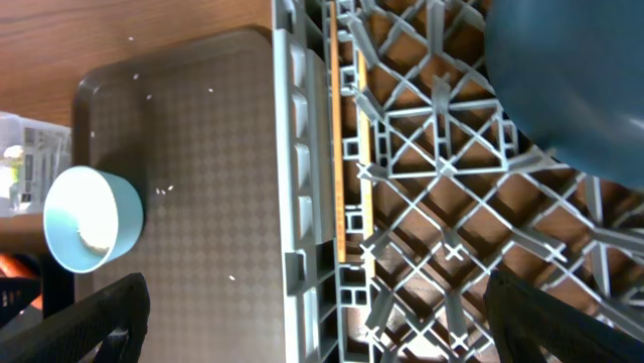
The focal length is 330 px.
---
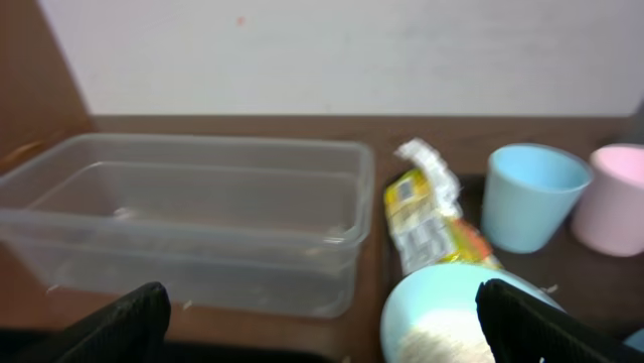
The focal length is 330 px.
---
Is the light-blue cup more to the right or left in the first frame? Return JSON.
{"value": "left"}

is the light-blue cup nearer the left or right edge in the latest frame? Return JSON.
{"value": "right"}

